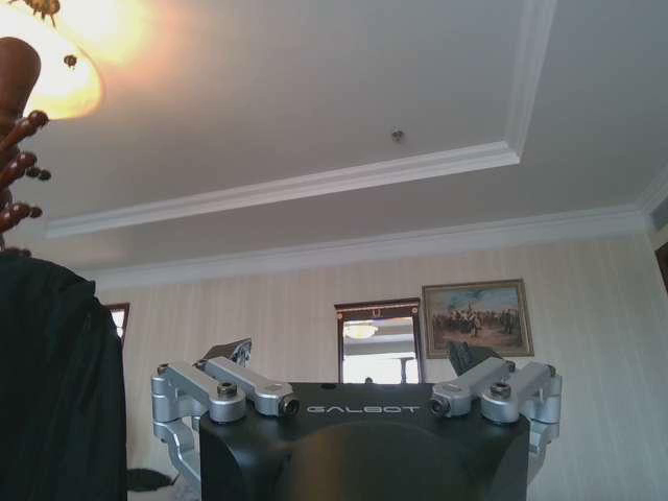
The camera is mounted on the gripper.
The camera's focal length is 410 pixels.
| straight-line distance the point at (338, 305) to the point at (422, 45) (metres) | 2.301 |
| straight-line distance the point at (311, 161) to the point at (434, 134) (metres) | 0.839 |
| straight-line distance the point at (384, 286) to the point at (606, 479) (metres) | 2.090 |
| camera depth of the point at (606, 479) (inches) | 109.1 |
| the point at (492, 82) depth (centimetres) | 217.0 |
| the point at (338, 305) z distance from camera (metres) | 3.681 |
